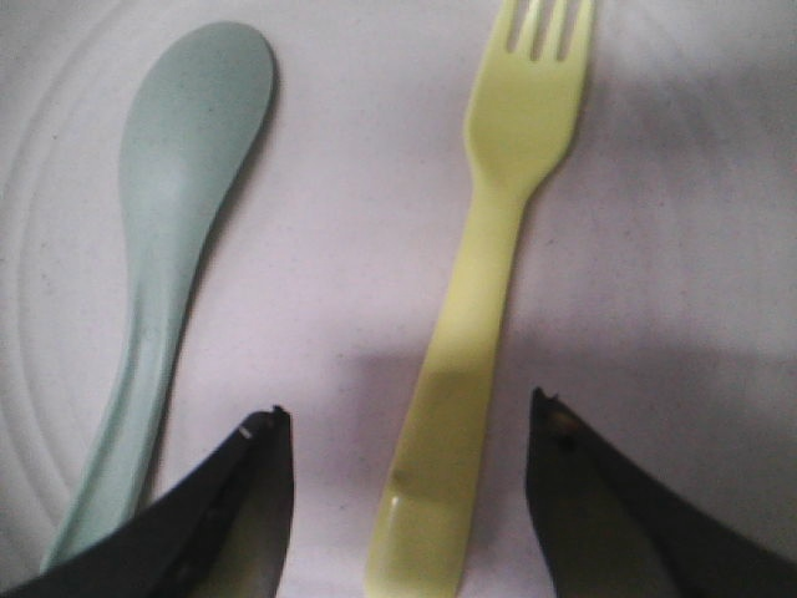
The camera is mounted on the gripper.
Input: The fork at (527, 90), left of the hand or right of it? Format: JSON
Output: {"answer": "right"}
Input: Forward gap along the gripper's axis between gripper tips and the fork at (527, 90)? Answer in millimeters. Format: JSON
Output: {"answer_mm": 54}
